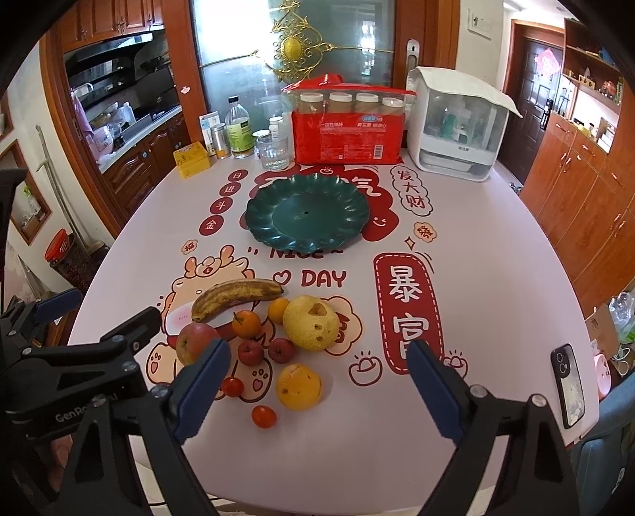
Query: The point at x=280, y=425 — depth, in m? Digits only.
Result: 0.253
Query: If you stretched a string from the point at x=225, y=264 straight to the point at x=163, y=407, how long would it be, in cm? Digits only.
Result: 36.7
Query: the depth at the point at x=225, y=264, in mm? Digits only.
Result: 407
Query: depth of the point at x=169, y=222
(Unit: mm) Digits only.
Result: 491
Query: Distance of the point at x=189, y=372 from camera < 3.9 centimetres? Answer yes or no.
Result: No
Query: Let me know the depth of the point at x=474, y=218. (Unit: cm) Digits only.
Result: 47.2
